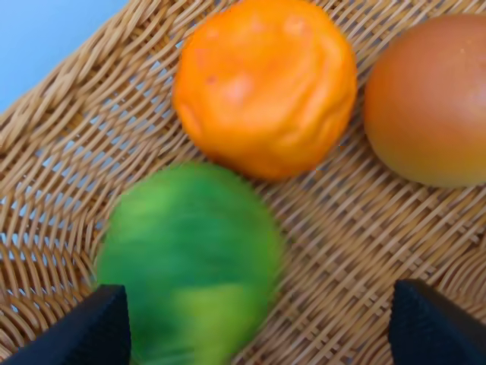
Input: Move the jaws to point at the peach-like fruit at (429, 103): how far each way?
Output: 2.2 inches right and 1.6 inches up
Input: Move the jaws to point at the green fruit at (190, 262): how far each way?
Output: 0.8 inches left and 0.1 inches up
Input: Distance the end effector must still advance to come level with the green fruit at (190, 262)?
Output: approximately 0.5 inches
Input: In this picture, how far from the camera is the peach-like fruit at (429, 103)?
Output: approximately 6.0 inches
